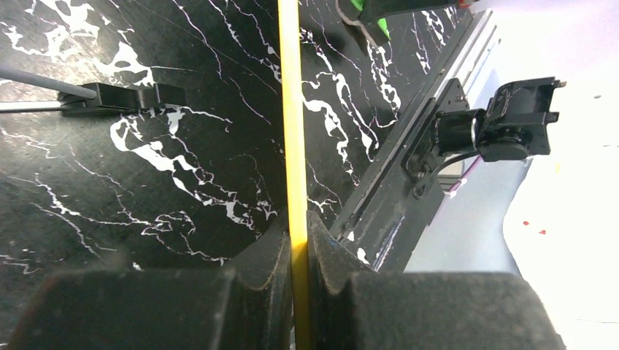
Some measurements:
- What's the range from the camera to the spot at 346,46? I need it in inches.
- 13.8 inches
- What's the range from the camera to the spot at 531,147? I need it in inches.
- 14.3 inches
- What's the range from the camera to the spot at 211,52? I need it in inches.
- 10.1 inches
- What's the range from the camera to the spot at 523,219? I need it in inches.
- 28.3 inches
